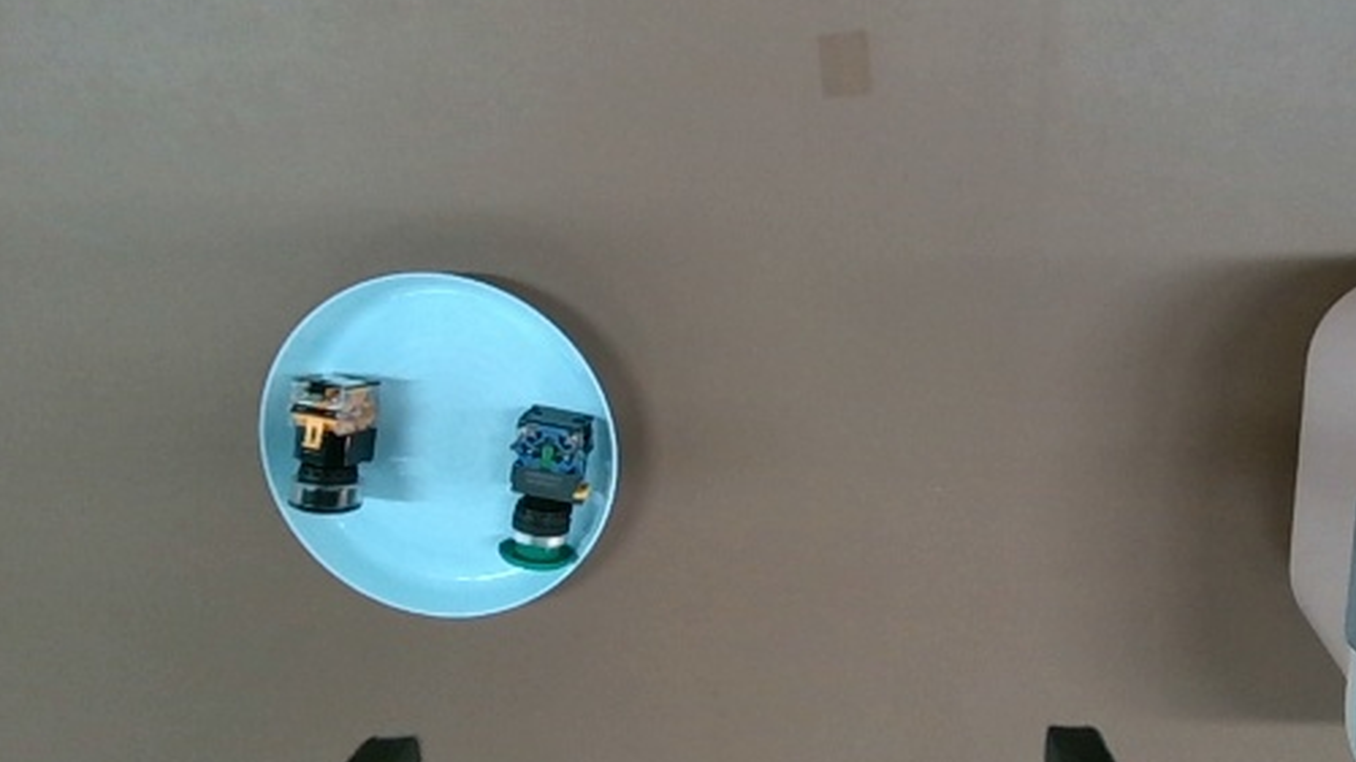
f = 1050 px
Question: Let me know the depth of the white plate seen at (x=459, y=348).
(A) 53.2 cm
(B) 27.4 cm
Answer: A

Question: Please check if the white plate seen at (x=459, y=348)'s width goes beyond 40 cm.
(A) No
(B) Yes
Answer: A

